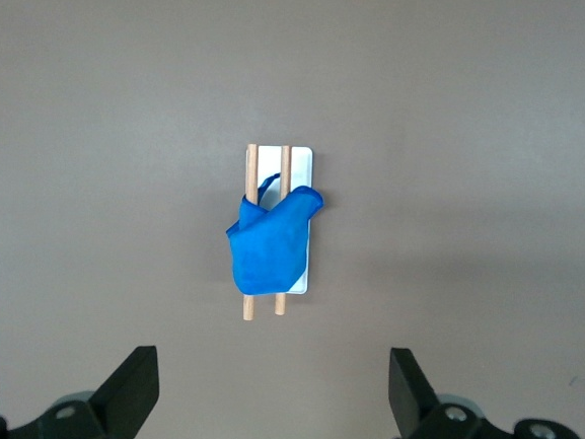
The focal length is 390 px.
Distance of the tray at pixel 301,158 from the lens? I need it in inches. The camera is 24.8 in from the tray at pixel 301,158.
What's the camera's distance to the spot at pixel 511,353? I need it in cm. The spot at pixel 511,353 sits about 64.2 cm away.
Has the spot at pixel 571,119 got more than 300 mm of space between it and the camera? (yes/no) yes
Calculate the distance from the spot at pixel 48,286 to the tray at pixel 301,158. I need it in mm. Close to 513 mm.
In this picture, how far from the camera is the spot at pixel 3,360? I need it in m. Looks like 0.739 m.
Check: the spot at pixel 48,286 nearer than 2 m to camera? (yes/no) yes
